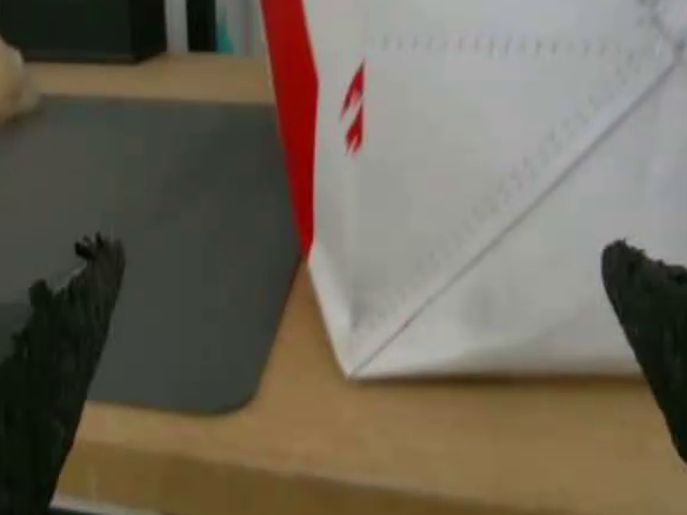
Depth reading at point x=113, y=165 in millimetres?

437 millimetres.

What's the distance to point x=474, y=19 from the camera position in millimetres?

189 millimetres.

Distance, point x=474, y=19 to point x=571, y=24 in millimetres?

30 millimetres.

how far is point x=113, y=165 from point x=407, y=168 in real life
I need it in millimetres.

311 millimetres.

What's the camera's distance to point x=407, y=168 in millimetres?

202 millimetres.

Work out how far point x=49, y=165 is from point x=381, y=447. I need it in millimetres.

351 millimetres.

